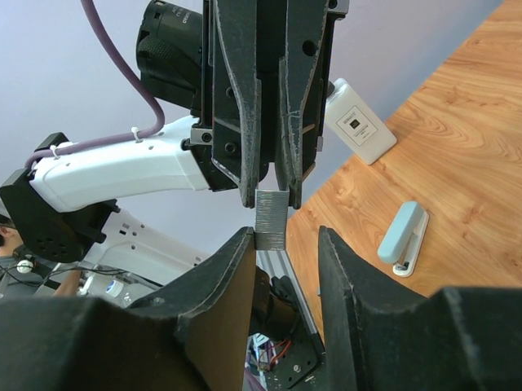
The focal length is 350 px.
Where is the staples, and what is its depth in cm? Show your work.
Position in the image: (271, 224)
Edge pixels: (255, 219), (286, 221)
Size in the image = sqrt((286 - 255)^2 + (221 - 219)^2) = 31 px
Physical size: about 1.2 cm
Depth = focal length * physical size / size in the image = 350 * 1.2 / 31 = 13.5 cm
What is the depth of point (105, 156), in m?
0.335
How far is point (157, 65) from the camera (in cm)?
25.6
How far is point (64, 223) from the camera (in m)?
0.380
